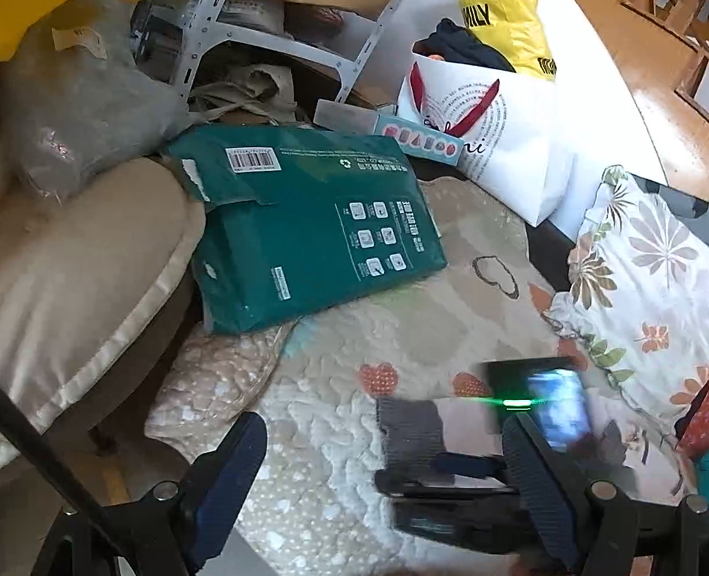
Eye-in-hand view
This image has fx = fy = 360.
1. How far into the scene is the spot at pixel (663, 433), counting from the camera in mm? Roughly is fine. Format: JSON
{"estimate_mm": 500}
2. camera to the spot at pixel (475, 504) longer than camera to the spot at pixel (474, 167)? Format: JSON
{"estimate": false}
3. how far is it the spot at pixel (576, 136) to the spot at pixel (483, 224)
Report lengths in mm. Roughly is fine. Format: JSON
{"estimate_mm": 343}
